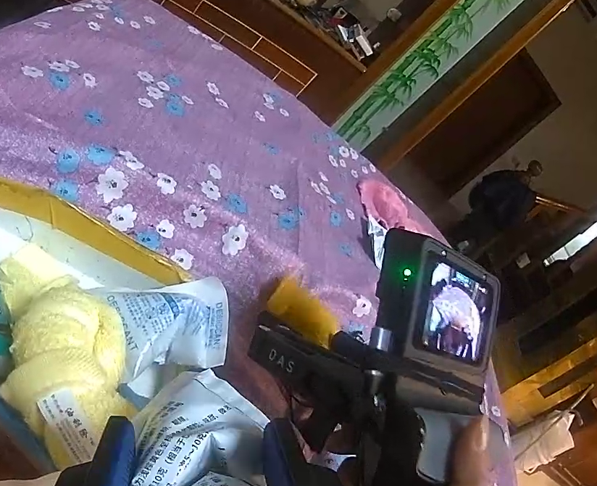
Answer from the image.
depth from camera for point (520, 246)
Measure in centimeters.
351.8 cm
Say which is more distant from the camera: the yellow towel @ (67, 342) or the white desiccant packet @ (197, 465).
the yellow towel
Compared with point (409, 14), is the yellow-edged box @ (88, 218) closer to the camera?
yes
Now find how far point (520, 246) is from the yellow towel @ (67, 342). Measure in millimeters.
3930 mm
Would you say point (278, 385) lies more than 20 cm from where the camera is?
yes
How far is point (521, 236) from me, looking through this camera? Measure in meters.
3.461 m
